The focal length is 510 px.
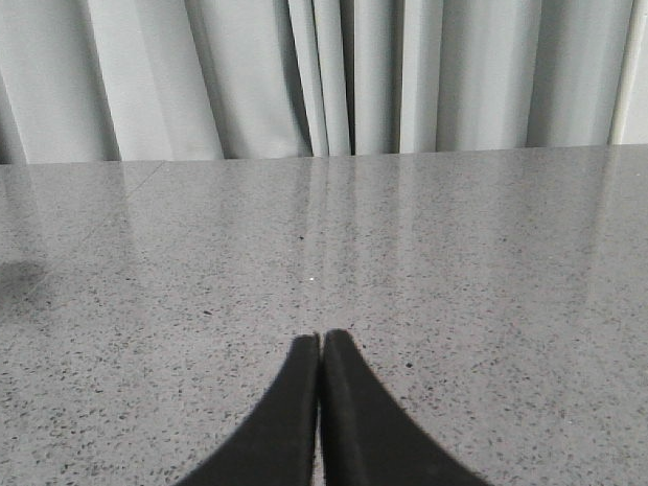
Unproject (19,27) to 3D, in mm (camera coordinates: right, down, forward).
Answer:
(-352, -249, 592)

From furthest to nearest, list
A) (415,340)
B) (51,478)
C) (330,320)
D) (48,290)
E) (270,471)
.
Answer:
(48,290) → (330,320) → (415,340) → (51,478) → (270,471)

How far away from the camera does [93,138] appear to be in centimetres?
66.4

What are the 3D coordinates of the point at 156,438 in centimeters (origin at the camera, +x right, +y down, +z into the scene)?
(-7.4, 8.6, 22.9)

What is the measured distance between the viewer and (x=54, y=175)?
60.5cm

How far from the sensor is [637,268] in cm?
35.6

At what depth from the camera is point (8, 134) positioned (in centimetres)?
66.6

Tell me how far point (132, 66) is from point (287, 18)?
19.6 centimetres

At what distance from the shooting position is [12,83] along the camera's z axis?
61.7cm

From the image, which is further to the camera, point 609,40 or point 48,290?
point 609,40

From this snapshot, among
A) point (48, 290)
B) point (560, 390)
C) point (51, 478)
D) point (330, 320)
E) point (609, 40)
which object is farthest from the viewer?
point (609, 40)

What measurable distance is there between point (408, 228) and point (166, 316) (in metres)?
0.211

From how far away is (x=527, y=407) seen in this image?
239 mm

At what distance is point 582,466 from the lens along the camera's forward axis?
20.9 centimetres

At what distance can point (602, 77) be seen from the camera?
24.45 inches

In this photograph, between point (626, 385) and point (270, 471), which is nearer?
point (270, 471)

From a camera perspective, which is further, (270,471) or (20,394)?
(20,394)

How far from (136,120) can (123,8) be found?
12.8 centimetres

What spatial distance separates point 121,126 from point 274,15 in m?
0.238

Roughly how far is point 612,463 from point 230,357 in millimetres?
183

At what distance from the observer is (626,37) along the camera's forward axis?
60.3cm

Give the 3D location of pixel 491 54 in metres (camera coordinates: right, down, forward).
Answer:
(0.202, -0.227, 0.616)

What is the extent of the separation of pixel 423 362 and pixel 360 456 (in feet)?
0.689
